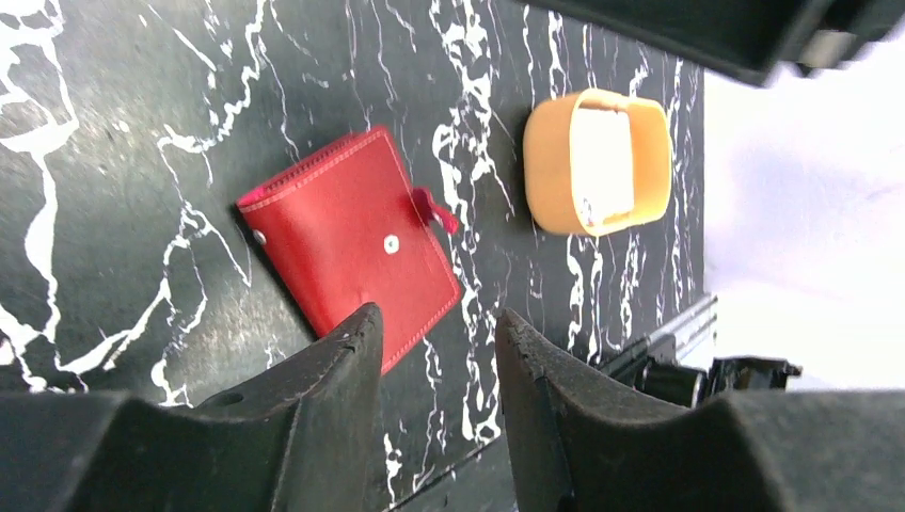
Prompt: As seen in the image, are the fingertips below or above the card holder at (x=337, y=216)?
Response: Below

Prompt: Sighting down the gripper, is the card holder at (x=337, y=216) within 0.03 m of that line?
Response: Nope

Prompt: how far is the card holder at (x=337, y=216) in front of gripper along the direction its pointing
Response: About 0.065 m

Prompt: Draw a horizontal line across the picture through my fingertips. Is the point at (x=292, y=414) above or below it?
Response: Below

